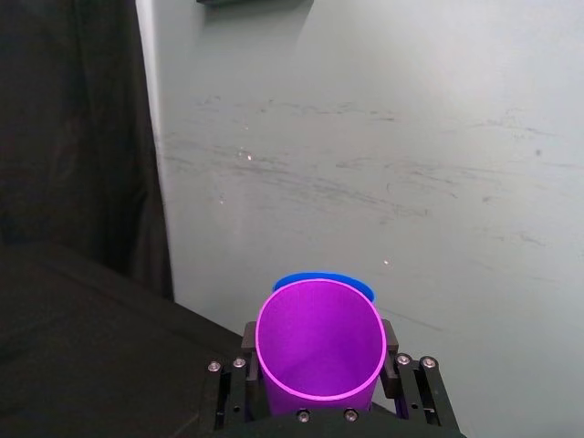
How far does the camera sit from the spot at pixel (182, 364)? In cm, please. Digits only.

41.1

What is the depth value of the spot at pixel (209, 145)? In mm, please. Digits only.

827

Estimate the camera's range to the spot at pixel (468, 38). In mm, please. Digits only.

480

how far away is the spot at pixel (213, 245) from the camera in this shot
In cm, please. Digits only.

89.8

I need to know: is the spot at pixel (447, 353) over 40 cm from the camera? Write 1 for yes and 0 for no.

1

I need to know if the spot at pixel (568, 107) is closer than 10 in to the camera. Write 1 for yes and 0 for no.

0

